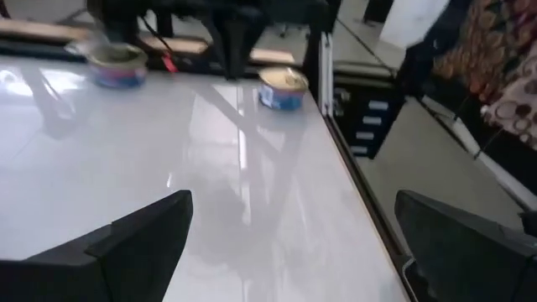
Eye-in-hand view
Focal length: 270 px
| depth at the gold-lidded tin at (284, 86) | 45.3 centimetres |
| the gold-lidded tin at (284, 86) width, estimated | 7.9 centimetres |
